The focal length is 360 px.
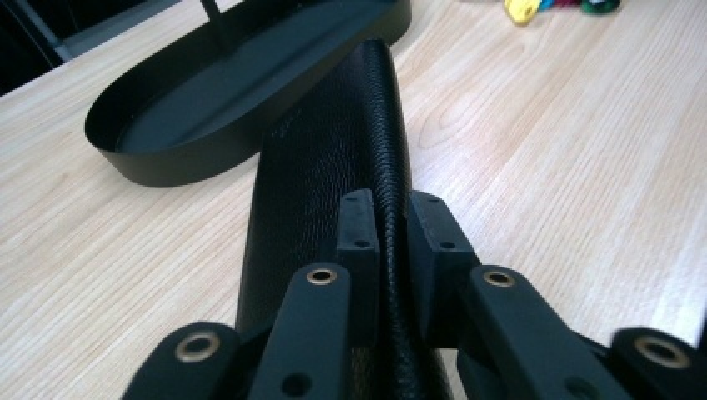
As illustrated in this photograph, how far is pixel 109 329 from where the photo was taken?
179 mm

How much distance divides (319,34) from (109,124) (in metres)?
0.196

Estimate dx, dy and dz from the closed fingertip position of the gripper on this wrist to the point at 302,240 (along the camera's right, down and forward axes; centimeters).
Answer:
(-3.0, 0.8, 2.8)

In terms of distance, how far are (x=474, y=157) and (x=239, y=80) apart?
0.708 feet

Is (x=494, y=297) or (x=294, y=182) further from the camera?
(x=294, y=182)

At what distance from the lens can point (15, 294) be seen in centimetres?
20.6

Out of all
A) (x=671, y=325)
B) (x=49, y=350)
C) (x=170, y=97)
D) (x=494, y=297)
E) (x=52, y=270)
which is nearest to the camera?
(x=494, y=297)

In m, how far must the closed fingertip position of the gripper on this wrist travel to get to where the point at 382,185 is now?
0.020

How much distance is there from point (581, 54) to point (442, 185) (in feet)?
0.489

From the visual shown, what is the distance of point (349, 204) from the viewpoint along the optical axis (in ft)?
0.343

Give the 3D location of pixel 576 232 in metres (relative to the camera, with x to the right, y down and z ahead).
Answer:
(0.101, 0.015, 0.163)

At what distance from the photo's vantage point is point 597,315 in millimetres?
139

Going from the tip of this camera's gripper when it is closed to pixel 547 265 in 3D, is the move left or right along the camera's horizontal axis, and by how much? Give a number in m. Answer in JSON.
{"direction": "right", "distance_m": 0.074}

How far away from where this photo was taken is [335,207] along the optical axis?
0.460ft

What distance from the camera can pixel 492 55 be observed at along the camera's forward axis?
0.263m

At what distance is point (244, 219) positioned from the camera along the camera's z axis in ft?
0.686

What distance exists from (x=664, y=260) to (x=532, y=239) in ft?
0.162

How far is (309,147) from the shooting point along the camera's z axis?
0.178 m

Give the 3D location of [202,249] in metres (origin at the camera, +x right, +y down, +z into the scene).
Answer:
(-0.084, 0.027, 0.200)

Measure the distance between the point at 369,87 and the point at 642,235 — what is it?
5.45 inches

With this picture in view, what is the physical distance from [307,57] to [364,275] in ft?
0.925

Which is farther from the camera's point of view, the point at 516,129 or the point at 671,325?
the point at 516,129

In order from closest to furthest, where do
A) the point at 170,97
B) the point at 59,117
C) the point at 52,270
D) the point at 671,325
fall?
the point at 671,325, the point at 52,270, the point at 170,97, the point at 59,117

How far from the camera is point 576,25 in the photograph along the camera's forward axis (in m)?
0.267

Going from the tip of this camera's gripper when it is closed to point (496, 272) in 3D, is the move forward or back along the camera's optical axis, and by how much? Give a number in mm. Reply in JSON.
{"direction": "back", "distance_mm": 41}

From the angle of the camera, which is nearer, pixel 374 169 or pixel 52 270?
pixel 374 169

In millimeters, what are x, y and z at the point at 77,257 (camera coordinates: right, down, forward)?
(-166, 34, 215)
